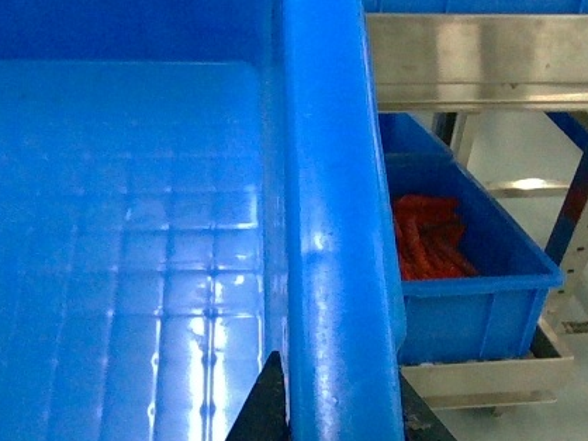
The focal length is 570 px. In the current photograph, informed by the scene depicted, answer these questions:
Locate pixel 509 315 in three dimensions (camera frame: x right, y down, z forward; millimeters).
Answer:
(344, 152, 910)

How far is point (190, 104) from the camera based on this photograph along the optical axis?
296 mm

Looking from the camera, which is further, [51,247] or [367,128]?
[51,247]

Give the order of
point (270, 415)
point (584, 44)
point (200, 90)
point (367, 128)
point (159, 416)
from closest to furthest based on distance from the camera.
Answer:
1. point (270, 415)
2. point (367, 128)
3. point (159, 416)
4. point (200, 90)
5. point (584, 44)

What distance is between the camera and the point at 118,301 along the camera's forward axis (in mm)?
250

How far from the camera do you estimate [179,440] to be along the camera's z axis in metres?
0.223

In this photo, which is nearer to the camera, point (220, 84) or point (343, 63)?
point (343, 63)

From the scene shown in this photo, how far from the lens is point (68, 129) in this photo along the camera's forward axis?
0.286 metres

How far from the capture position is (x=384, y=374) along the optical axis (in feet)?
0.262

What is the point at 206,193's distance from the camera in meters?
0.277

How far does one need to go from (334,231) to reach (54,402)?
0.186 m

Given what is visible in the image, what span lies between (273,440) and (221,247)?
0.627 ft

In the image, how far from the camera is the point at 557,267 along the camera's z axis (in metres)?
0.901

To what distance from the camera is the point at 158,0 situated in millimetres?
271

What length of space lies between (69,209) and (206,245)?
0.225 ft

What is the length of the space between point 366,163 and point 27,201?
8.68 inches

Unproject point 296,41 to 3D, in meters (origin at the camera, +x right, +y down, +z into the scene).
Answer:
(0.000, -0.035, 0.111)

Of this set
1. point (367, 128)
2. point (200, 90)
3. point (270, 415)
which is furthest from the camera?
point (200, 90)

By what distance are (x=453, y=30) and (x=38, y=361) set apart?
0.499m

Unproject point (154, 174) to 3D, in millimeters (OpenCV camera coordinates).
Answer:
(-70, -23, 280)

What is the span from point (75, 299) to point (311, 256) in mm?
189

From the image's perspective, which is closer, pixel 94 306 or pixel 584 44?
pixel 94 306

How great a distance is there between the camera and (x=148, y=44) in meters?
0.294
